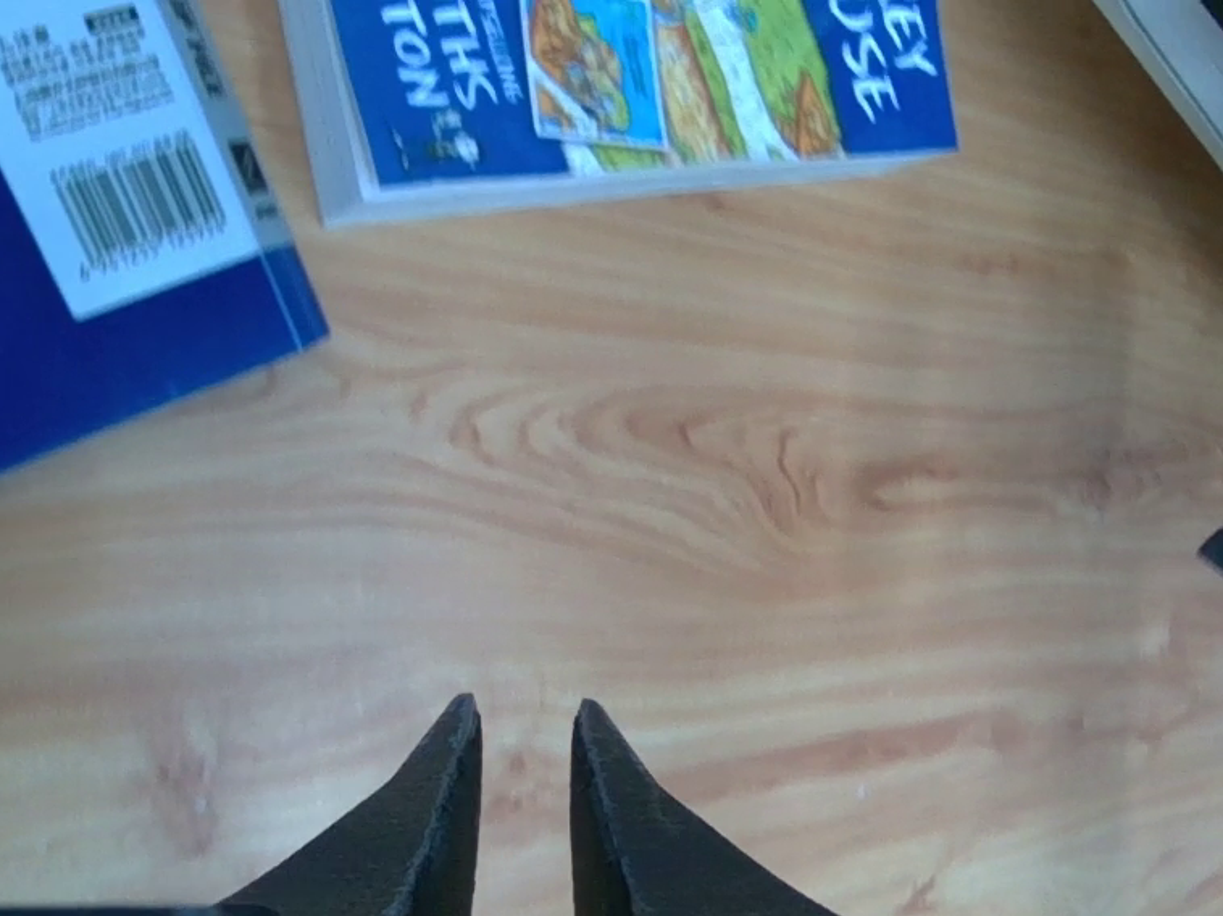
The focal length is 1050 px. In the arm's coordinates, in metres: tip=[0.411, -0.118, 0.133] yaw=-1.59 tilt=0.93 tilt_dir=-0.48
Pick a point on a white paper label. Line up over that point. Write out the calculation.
White paper label: pixel (68, 66)
Where the gripper would land: (270, 633)
Gap right in the picture: about -0.046 m
Gap up in the picture: about 0.117 m
Picture right, in the arm's axes = (cos(yaw), sin(yaw)) = (cos(-1.59), sin(-1.59)) = (-0.019, -1.000)
Picture up, in the arm's axes = (-sin(yaw), cos(yaw)) = (1.000, -0.019)
Move = gap right * picture right + gap up * picture up = -0.046 * (-0.019, -1.000) + 0.117 * (1.000, -0.019) = (0.118, 0.044) m
Target = tip + move = (0.411, -0.118) + (0.118, 0.044) = (0.529, -0.074) m
Length of the move = sqrt(0.118^2 + 0.044^2) = 0.126 m
Lined up before the move (within 0.02 m)? 0.126 >= 0.02, so no
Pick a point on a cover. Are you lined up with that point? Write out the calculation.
Cover: pixel (505, 86)
Where the gripper would land: (270, 633)
Gap right in the picture: about 0.044 m
Gap up in the picture: about 0.126 m
Picture right, in the arm's axes = (cos(yaw), sin(yaw)) = (cos(-1.59), sin(-1.59)) = (-0.019, -1.000)
Picture up, in the arm's axes = (-sin(yaw), cos(yaw)) = (1.000, -0.019)
Move = gap right * picture right + gap up * picture up = 0.044 * (-0.019, -1.000) + 0.126 * (1.000, -0.019) = (0.125, -0.046) m
Target = tip + move = (0.411, -0.118) + (0.125, -0.046) = (0.536, -0.164) m
Length of the move = sqrt(0.125^2 + (-0.046)^2) = 0.133 m
Lined up (within 0.02 m)? 0.133 >= 0.02, so no
